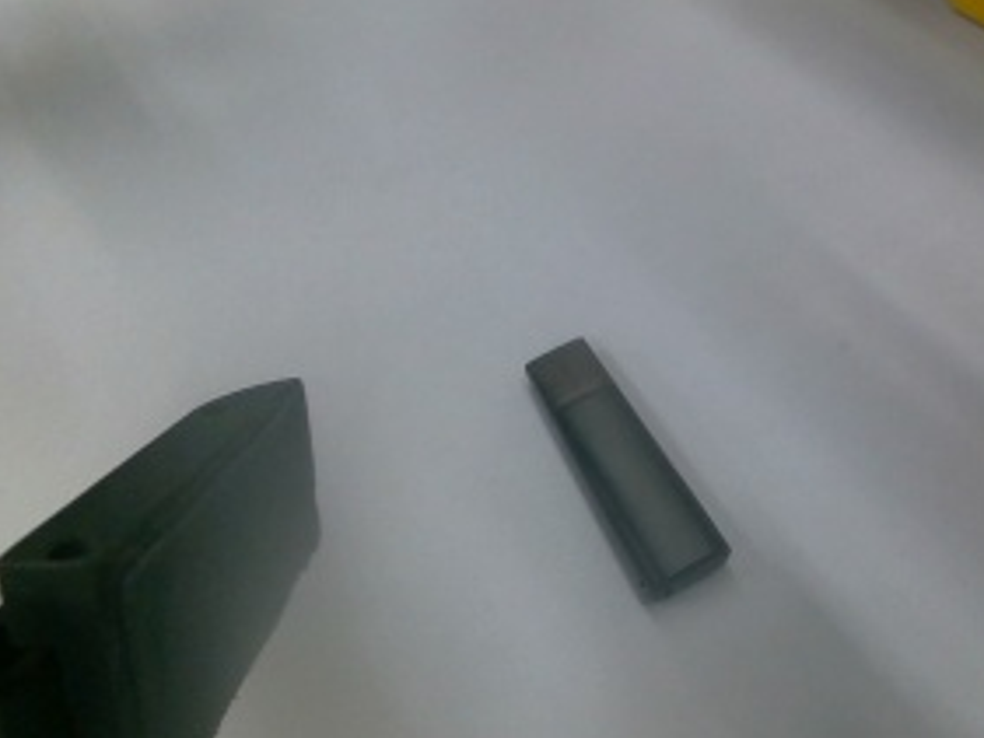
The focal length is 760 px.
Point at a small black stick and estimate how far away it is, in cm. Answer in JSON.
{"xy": [628, 466], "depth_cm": 15.9}
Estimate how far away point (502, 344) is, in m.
0.189
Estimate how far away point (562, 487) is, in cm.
16.5
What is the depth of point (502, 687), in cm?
14.4
